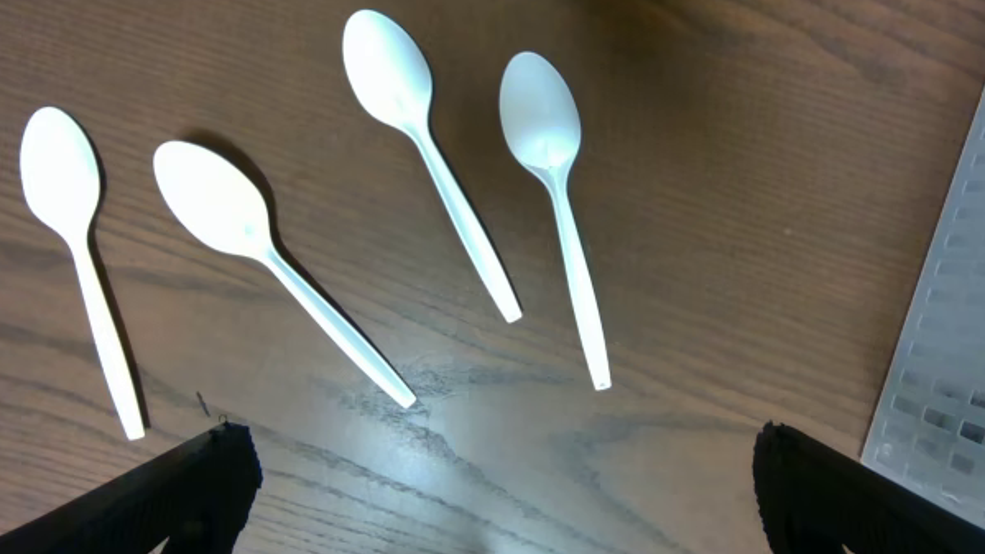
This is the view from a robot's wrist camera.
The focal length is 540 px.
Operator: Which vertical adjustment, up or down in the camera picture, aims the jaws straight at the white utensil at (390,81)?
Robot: Up
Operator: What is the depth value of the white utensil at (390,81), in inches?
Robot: Approximately 10.1 inches
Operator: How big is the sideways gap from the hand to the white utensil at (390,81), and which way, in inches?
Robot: Left by 2.0 inches
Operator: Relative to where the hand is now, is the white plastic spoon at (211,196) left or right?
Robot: Left
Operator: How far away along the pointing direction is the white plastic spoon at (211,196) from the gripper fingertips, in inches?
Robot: Approximately 6.8 inches
